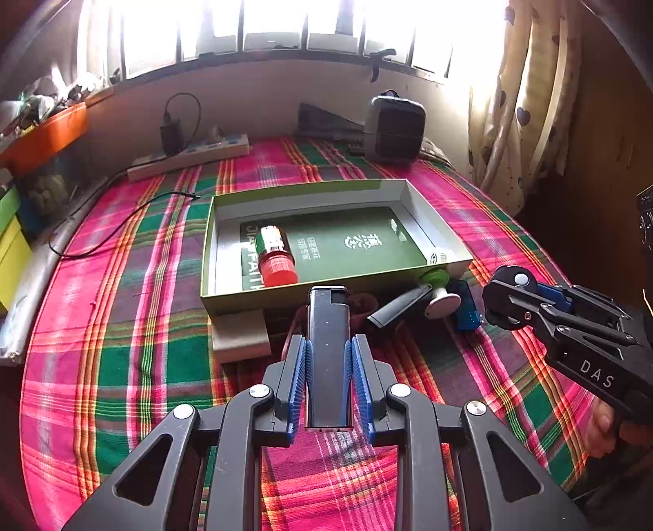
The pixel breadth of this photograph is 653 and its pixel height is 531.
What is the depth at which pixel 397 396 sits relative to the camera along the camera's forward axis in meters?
0.073

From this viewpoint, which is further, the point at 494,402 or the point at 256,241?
the point at 256,241

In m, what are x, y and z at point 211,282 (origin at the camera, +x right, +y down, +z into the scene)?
(-0.096, 0.004, 0.195)

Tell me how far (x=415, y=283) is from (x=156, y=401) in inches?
8.88

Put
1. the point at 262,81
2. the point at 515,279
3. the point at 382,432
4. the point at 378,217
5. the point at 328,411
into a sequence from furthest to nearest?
the point at 262,81, the point at 378,217, the point at 515,279, the point at 328,411, the point at 382,432

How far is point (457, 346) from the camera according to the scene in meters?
0.188

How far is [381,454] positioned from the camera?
13.0 cm

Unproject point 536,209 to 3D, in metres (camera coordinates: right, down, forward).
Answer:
(0.801, -0.260, 0.681)

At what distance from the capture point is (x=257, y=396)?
7.4 cm

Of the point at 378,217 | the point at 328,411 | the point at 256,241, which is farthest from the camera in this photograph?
the point at 378,217

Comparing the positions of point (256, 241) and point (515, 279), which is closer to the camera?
point (515, 279)

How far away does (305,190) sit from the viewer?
279mm

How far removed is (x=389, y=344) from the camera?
7.39 inches

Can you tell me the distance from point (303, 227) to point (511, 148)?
2.039ft

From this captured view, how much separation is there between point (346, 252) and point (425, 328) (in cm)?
10.6

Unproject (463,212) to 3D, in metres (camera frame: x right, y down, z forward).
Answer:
(0.217, -0.104, 0.348)

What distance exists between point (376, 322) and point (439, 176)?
409mm

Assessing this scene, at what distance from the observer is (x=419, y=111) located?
1.204 feet

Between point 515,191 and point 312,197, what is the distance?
2.005ft

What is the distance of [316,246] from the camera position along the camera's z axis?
25.3 centimetres

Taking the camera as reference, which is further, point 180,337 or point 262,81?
point 262,81

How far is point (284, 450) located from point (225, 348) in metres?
0.077

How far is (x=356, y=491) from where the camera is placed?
0.367 feet
